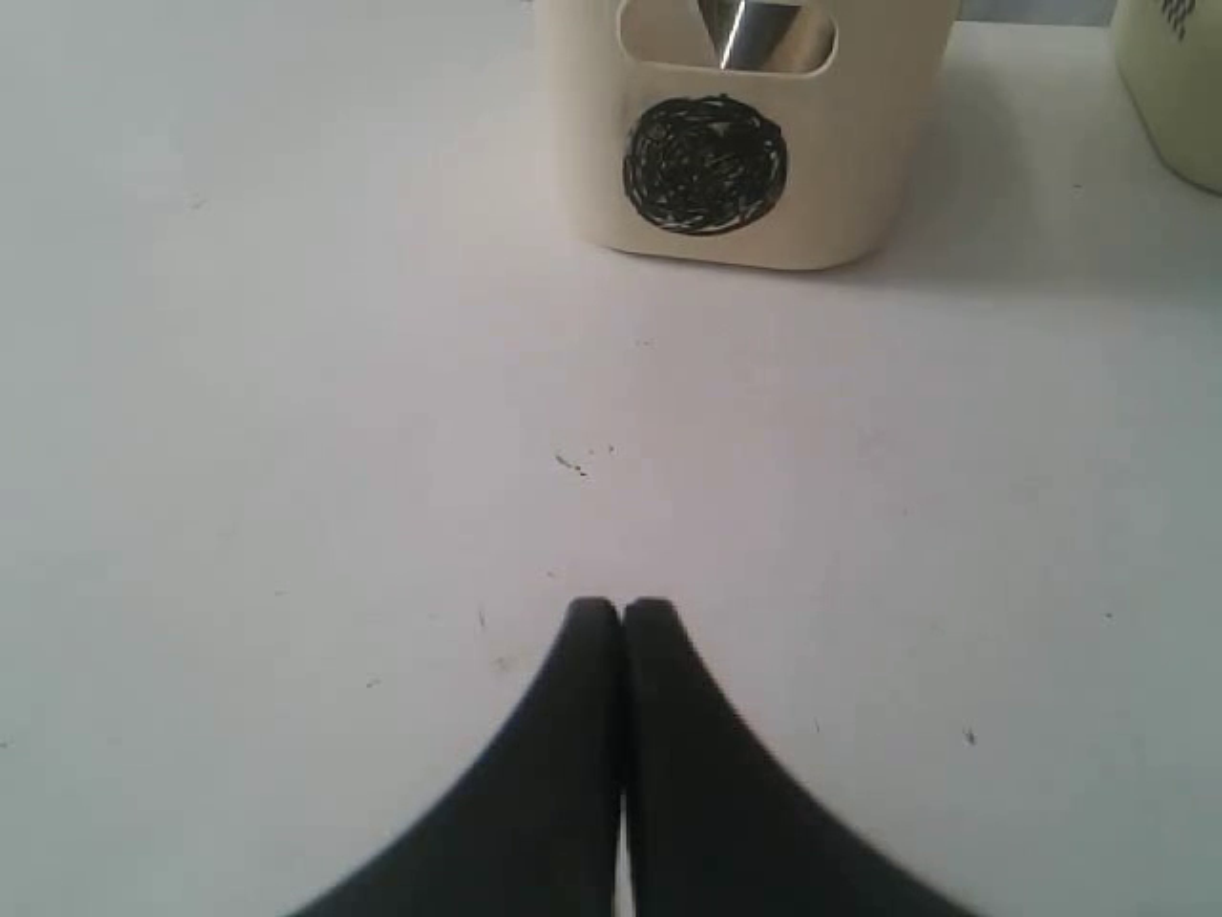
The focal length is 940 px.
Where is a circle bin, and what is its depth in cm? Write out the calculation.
Pixel: (711, 148)
Edges: (556, 134), (917, 134)
Span in pixels = 917 - 556 = 361 px
Physical span ≈ 14.8 cm
Distance from the camera = focal length * physical span / span in pixels = 940 * 14.8 / 361 = 38.5 cm
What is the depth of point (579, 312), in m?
0.402
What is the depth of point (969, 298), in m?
0.413
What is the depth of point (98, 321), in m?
0.393
